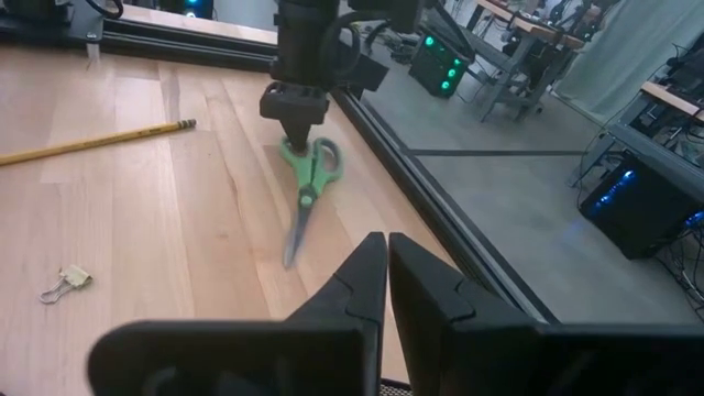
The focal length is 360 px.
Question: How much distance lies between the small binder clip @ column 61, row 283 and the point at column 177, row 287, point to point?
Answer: ~7 centimeters.

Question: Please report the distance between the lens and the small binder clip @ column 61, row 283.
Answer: ~22 centimeters.

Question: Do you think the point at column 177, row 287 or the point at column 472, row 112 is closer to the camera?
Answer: The point at column 177, row 287.

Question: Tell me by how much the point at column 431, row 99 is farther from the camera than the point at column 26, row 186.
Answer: ~284 centimeters.

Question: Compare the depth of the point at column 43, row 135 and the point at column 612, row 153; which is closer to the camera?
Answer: The point at column 43, row 135.

